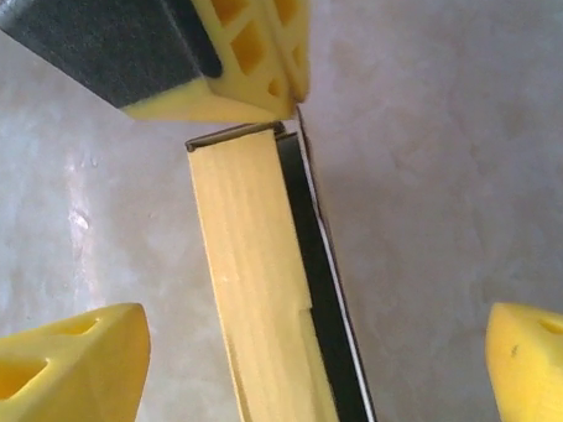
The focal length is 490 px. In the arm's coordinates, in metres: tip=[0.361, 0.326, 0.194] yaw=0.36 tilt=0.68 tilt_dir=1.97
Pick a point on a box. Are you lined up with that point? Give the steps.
Box: pixel (244, 264)
Where the gripper would land if lowered straight down: (322, 306)
Gap right in the image ≈ -0.022 m
Gap up in the image ≈ 0.013 m
Image right, in the arm's axes = (cos(yaw), sin(yaw)) = (cos(0.36), sin(0.36)) = (0.936, 0.352)
Image up, in the arm's axes = (-sin(yaw), cos(yaw)) = (-0.352, 0.936)
Move = gap right * image right + gap up * image up = -0.022 * (0.936, 0.352) + 0.013 * (-0.352, 0.936) = (-0.025, 0.004) m
Target = tip + move = (0.361, 0.326) + (-0.025, 0.004) = (0.336, 0.330) m
Distance to move = sqrt((-0.025)^2 + 0.004^2) = 0.025 m
Lined up (within 0.02 m)? 0.025 >= 0.02, so no
